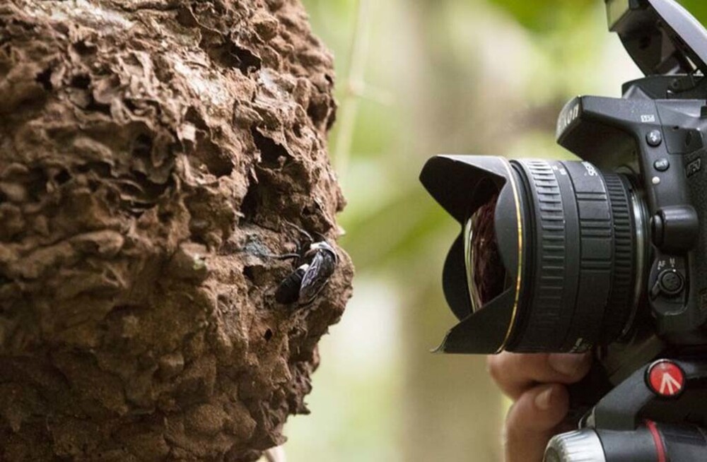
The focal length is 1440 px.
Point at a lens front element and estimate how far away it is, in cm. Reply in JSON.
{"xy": [483, 256], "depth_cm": 60.4}
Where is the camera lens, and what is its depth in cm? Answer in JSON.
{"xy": [540, 253], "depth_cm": 58.4}
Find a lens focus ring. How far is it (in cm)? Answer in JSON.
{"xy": [546, 263], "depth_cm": 58.4}
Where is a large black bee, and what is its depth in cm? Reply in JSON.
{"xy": [307, 273], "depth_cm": 55.1}
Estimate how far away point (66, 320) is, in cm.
50.4
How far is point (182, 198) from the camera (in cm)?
51.4
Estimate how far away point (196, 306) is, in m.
0.520
